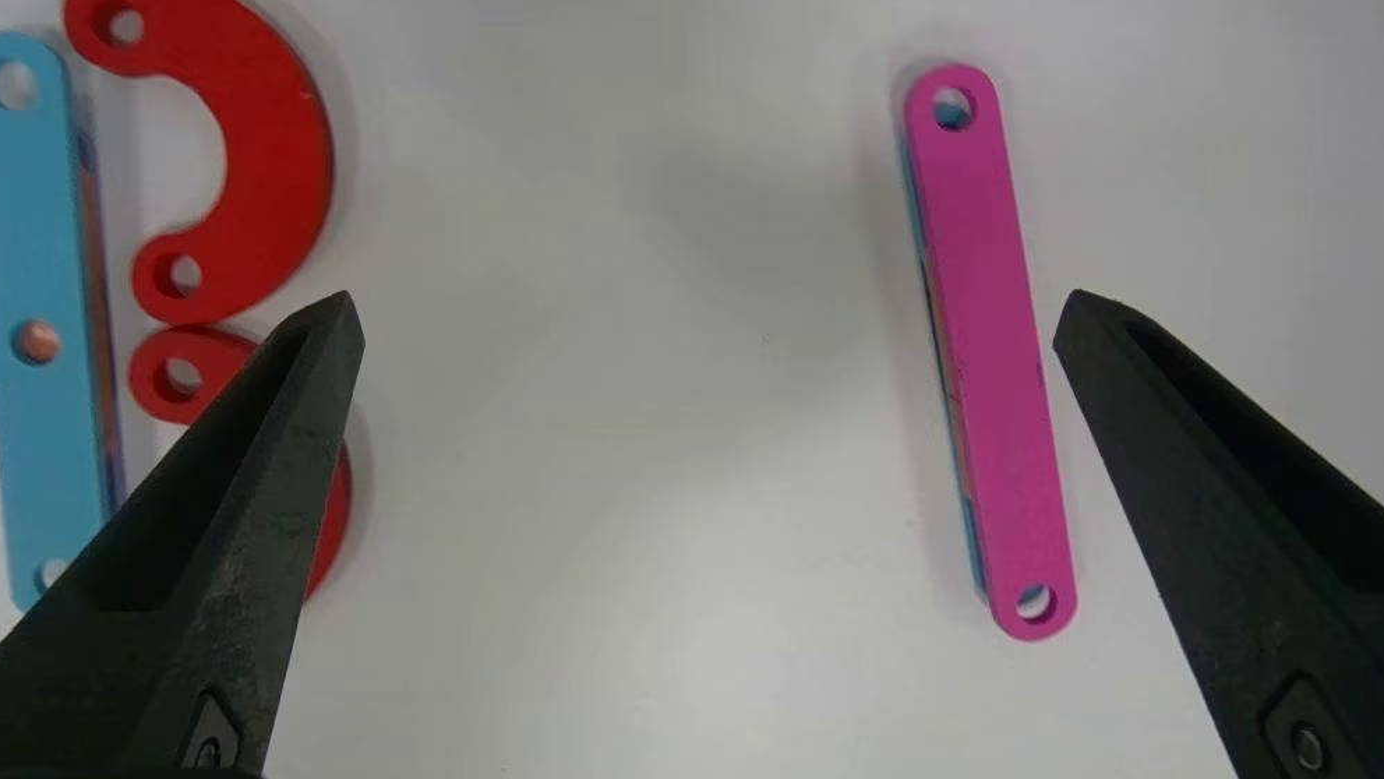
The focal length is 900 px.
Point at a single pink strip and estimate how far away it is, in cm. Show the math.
Location: (992, 353)
Opposite edges: (939, 64), (1035, 640)
Size in the image = √((1035 - 939)² + (640 - 64)²) = 584 px
Real size ≈ 13.1 cm
Distance from the camera = focal length · real size / size in the image = 900 · 13.1 / 584 = 20.2 cm
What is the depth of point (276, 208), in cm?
18.6
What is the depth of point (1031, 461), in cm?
20.2
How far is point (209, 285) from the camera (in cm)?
18.7
